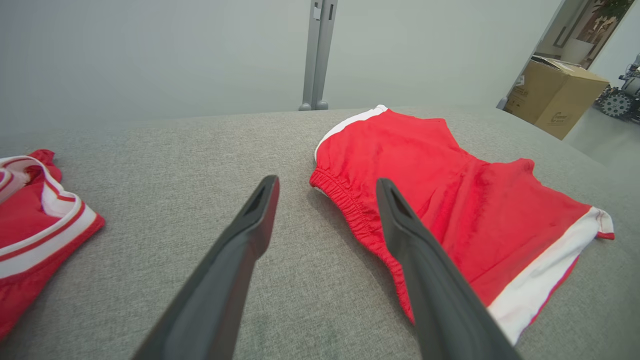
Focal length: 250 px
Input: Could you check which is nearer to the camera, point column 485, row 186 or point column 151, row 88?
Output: Point column 485, row 186.
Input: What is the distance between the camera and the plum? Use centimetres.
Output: Not visible.
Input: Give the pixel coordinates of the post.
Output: column 312, row 54
